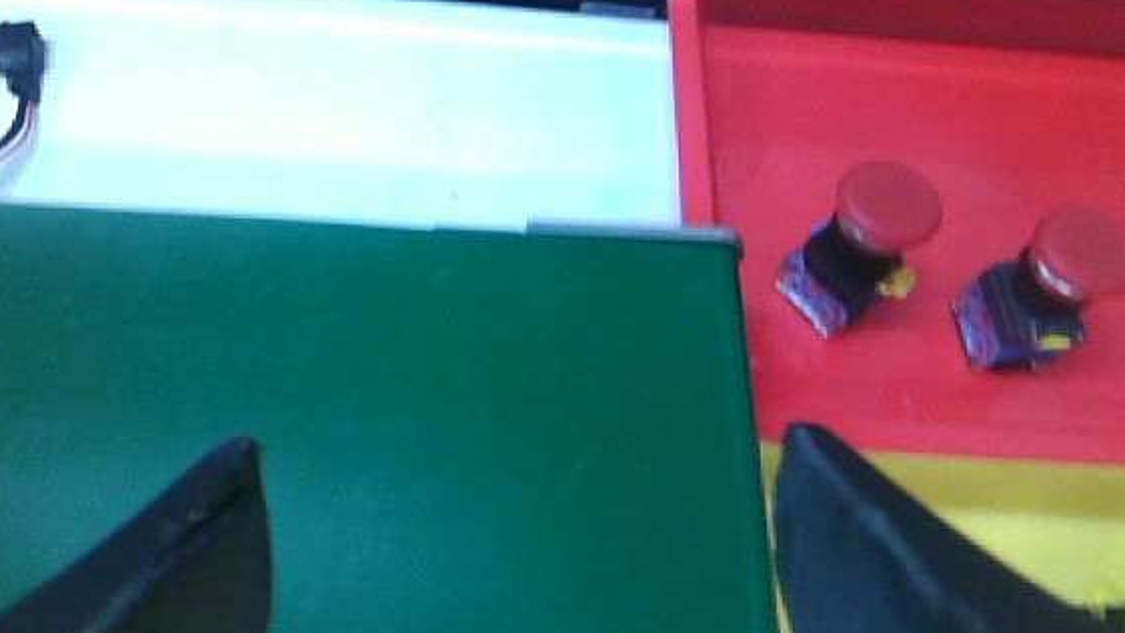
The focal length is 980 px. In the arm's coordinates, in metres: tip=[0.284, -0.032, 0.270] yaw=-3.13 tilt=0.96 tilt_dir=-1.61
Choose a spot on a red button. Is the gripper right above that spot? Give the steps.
Red button: pixel (889, 205)
Spot straight below the gripper: below the picture
Offset right in the picture ≈ 0.140 m
Offset up in the picture ≈ 0.170 m
Picture right, in the arm's axes = (cos(yaw), sin(yaw)) = (cos(-3.13), sin(-3.13)) = (-1.000, -0.012)
Picture up, in the arm's axes = (-sin(yaw), cos(yaw)) = (0.012, -1.000)
Move = offset right * picture right + offset up * picture up = 0.140 * (-1.000, -0.012) + 0.170 * (0.012, -1.000) = (-0.138, -0.172) m
Target = tip + move = (0.284, -0.032) + (-0.138, -0.172) = (0.146, -0.204) m
Distance to move = sqrt((-0.138)^2 + (-0.172)^2) = 0.221 m
Lined up (within 0.02 m)? 0.221 >= 0.02, so no
